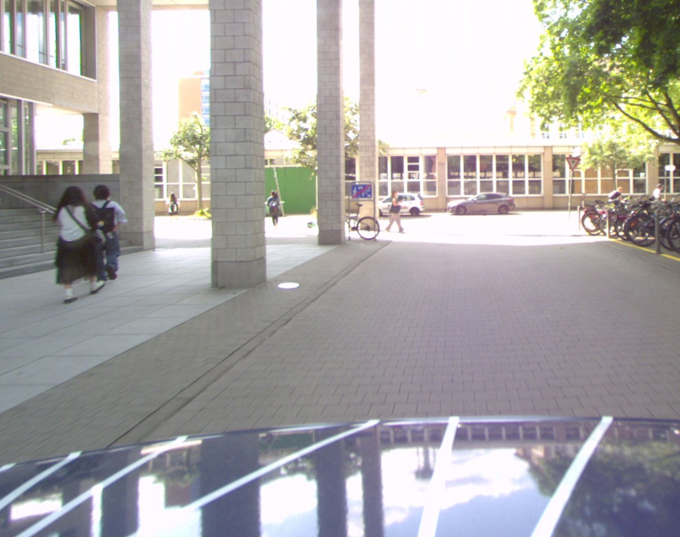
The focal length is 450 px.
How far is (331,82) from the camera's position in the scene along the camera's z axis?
11918mm

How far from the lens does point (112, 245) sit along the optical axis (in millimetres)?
9064

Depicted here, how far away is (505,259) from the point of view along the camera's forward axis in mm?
9568

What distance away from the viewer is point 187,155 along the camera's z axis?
35.6m

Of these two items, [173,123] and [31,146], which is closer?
[31,146]

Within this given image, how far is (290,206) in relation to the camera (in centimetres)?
3496

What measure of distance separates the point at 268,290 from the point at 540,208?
2744cm

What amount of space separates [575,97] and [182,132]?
89.3ft

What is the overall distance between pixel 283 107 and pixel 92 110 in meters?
12.3

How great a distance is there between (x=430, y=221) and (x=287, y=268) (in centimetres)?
1561

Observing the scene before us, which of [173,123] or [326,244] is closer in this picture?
[326,244]

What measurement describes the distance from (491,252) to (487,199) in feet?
58.9

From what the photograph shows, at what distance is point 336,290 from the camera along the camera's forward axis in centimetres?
798

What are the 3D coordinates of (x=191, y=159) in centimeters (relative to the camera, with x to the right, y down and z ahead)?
(-1057, -830, 3675)

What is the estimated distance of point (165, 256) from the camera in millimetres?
13850

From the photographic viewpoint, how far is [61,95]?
18.2m

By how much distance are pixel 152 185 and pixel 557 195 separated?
2598cm

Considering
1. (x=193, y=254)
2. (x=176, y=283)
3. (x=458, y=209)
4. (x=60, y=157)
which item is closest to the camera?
(x=176, y=283)

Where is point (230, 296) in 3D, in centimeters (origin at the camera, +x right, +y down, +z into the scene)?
(-151, 37, 757)

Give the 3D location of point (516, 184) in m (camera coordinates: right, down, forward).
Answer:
(12.77, -5.83, 30.60)

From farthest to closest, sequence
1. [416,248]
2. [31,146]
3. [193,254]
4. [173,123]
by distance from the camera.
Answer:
[173,123]
[31,146]
[193,254]
[416,248]

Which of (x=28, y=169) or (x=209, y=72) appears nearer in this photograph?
(x=209, y=72)

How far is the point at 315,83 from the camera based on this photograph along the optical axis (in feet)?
39.3
